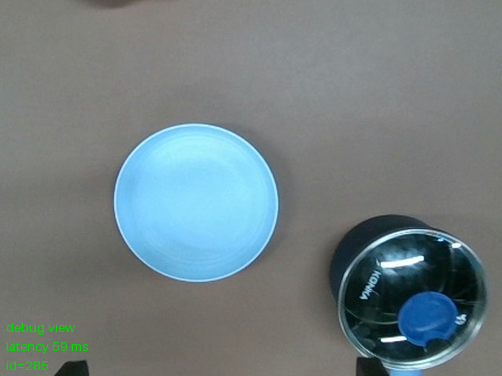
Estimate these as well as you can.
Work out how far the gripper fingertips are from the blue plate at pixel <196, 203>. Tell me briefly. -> The distance from the fingertips to the blue plate at pixel <196, 203> is 41.0 centimeters.
